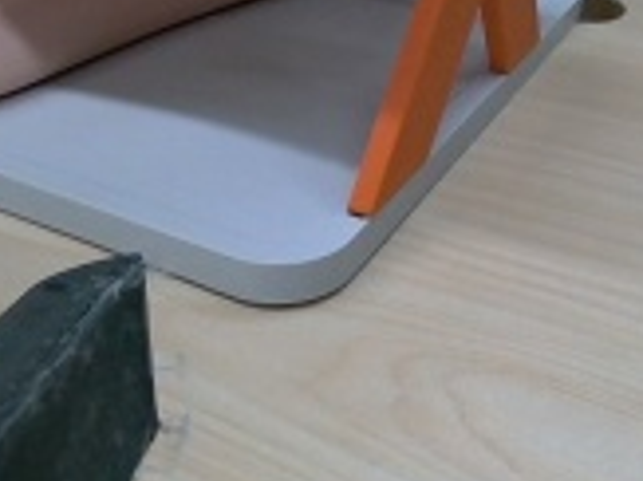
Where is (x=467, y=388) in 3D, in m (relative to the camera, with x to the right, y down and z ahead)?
(0.033, 0.034, 0.192)

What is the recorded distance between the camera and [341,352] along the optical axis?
0.202 m

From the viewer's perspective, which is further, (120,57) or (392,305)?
(120,57)

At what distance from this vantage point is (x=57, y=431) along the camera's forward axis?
7.5cm

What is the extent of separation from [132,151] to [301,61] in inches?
3.18

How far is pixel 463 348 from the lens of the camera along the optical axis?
7.99 inches

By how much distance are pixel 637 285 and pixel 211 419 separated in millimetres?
117

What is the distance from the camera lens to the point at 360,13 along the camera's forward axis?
0.346 meters

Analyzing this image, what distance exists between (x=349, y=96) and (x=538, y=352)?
11.9cm

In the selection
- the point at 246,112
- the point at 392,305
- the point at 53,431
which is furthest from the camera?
the point at 246,112

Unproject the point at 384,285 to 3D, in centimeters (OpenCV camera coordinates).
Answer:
(1.7, 1.2, 22.2)

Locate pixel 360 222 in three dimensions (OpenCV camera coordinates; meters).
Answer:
(0.011, -0.005, 0.223)

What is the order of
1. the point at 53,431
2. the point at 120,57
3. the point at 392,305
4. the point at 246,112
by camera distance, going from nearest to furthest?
1. the point at 53,431
2. the point at 392,305
3. the point at 246,112
4. the point at 120,57

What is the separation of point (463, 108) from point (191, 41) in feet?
0.351

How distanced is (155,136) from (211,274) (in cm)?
6.3

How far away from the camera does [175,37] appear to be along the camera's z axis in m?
0.323

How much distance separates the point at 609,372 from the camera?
0.196 meters

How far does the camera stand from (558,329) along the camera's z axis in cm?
20.9

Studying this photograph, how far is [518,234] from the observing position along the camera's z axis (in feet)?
0.791

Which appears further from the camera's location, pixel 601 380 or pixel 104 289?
pixel 601 380

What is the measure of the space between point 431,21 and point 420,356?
8.6 centimetres

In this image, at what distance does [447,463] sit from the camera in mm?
175

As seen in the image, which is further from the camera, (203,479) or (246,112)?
(246,112)
